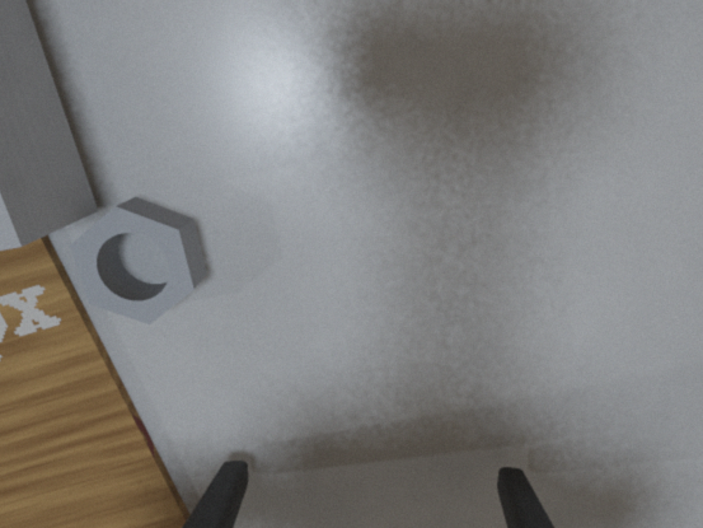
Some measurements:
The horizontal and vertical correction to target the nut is 4.8 cm left and 4.7 cm up.
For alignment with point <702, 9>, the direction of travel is right.
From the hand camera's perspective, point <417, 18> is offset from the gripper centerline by 9.1 cm up.
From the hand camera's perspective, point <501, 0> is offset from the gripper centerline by 9.4 cm up.
